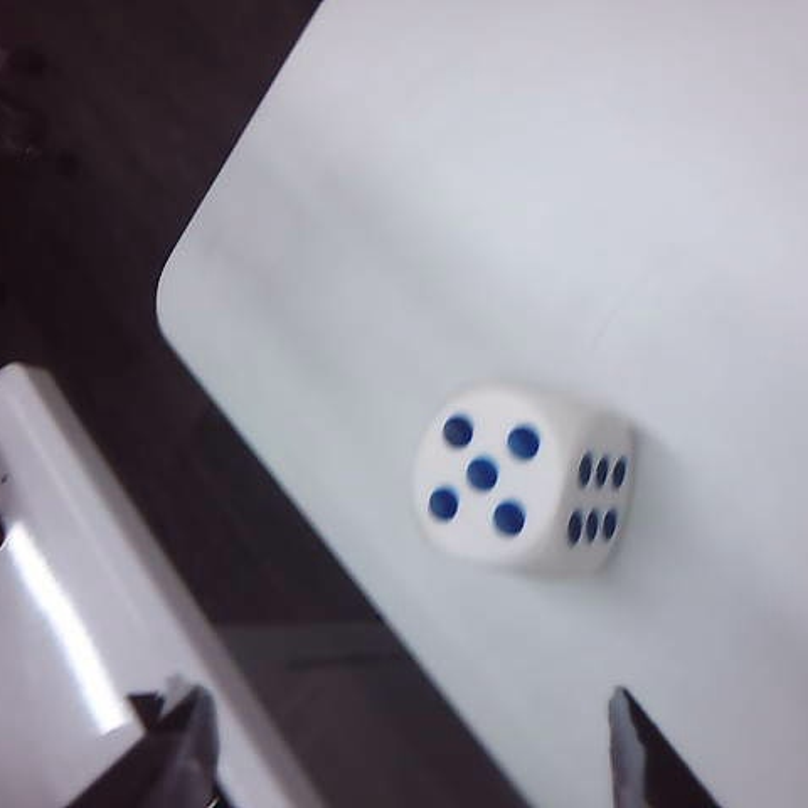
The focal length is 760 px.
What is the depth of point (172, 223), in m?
1.743
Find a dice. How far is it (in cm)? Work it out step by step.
Location: (524, 470)
Edges: (503, 565), (542, 391)
Apparent span = √((542 − 503)² + (565 − 391)²) = 178 px
Real span ≈ 7.3 cm
Distance from the camera = focal length × real span / apparent span = 760 × 7.3 / 178 = 31.2 cm
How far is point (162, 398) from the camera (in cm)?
167.5
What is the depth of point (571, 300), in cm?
43.6
